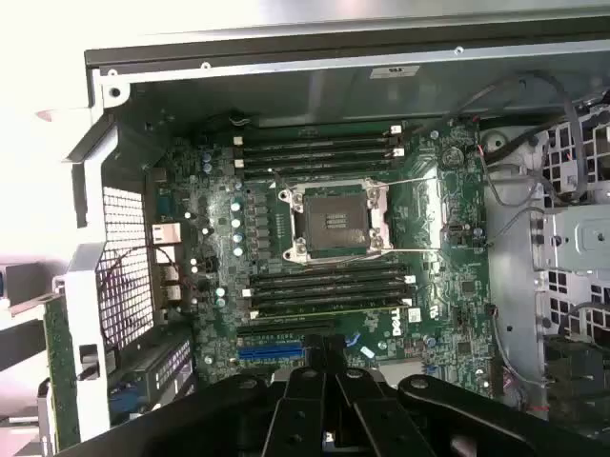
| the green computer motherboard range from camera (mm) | 355 |
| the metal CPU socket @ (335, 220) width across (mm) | 86 |
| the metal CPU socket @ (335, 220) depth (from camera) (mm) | 356 |
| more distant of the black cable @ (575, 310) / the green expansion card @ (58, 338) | black cable |
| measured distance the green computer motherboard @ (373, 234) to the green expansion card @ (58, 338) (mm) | 257 |
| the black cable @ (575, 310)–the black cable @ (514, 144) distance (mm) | 169 |
